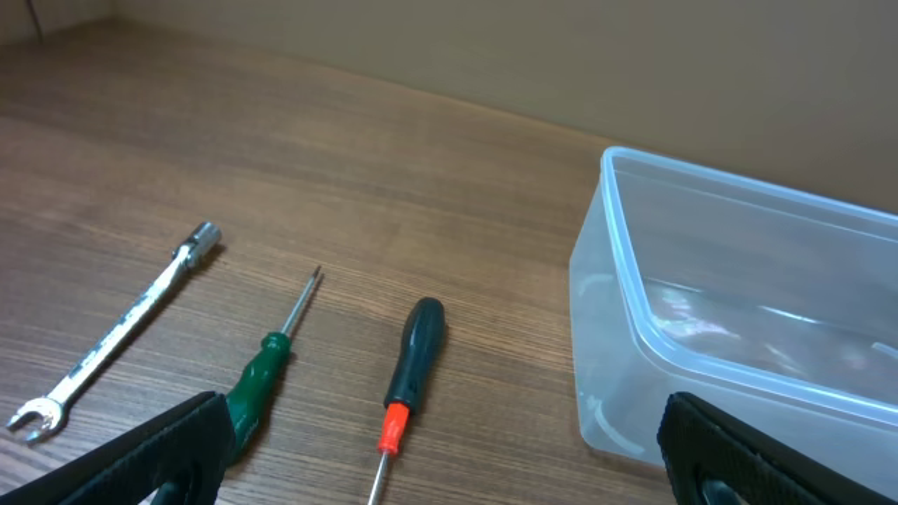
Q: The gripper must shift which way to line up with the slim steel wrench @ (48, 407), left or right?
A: left
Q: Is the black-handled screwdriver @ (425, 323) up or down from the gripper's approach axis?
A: down
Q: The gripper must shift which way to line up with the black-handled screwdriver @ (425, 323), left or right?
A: left
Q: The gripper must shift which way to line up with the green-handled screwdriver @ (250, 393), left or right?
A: left
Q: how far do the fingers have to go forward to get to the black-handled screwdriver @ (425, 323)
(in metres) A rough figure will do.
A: 0.15
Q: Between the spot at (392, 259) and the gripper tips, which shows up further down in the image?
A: the gripper tips
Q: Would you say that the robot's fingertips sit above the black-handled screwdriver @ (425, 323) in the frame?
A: no
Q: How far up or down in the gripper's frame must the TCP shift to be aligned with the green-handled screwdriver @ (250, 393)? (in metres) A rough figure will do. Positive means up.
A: -0.09
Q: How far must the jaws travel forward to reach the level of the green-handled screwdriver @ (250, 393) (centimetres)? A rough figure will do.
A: 10
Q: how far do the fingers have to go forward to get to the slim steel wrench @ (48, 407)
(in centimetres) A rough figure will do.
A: 8
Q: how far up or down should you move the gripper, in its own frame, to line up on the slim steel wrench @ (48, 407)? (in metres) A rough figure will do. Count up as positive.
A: -0.08
